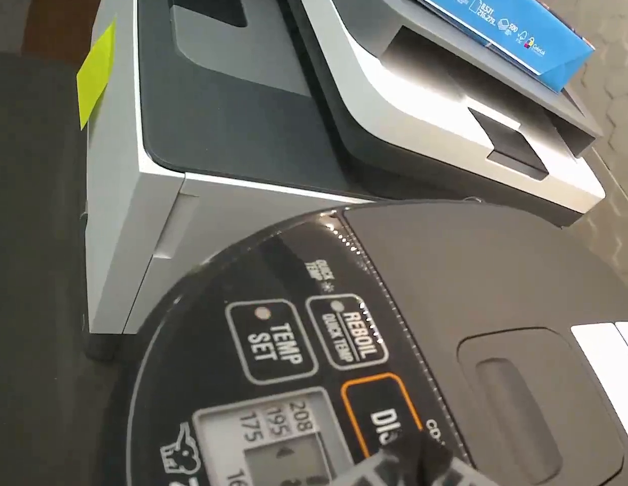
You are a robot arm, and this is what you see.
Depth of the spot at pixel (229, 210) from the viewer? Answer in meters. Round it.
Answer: 0.32 m.
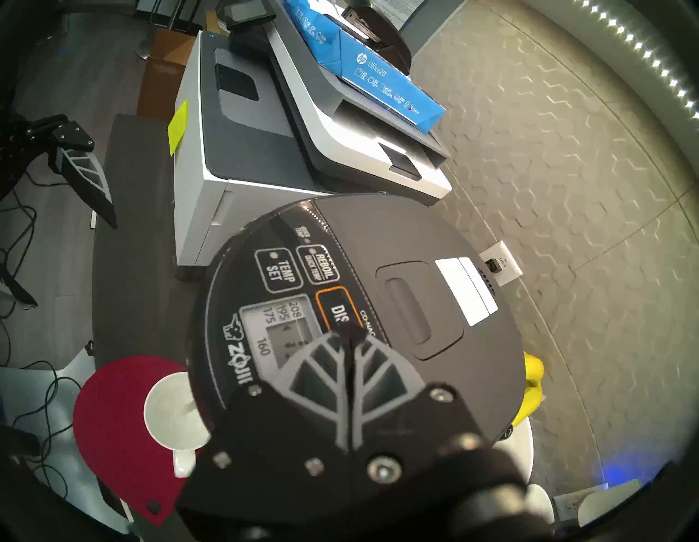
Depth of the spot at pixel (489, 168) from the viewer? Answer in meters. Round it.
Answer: 0.50 m.
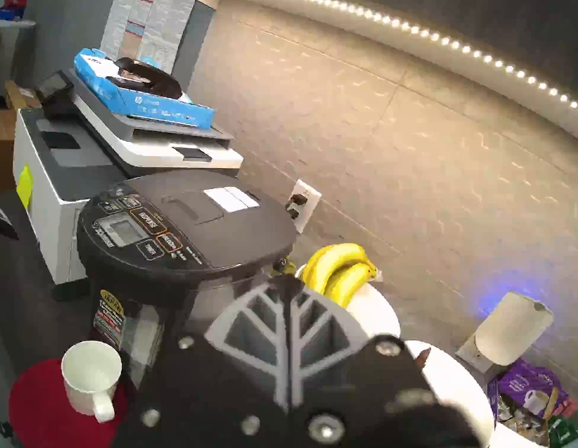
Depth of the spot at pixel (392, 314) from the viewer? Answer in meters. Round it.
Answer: 0.58 m.
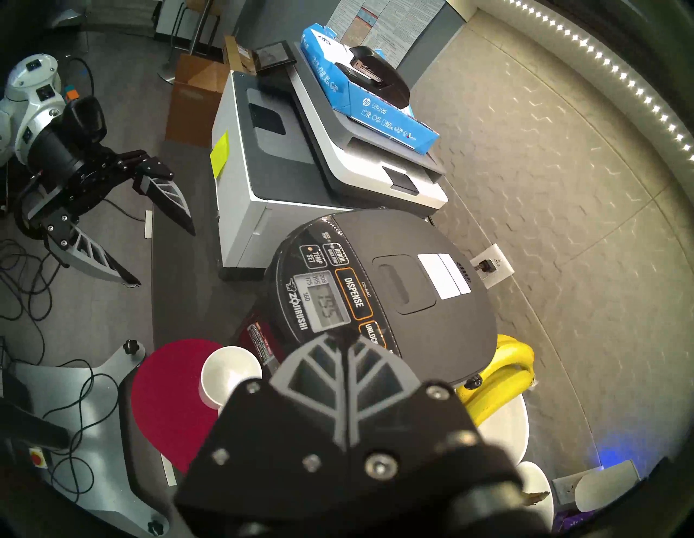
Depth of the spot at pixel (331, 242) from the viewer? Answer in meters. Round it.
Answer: 0.23 m.
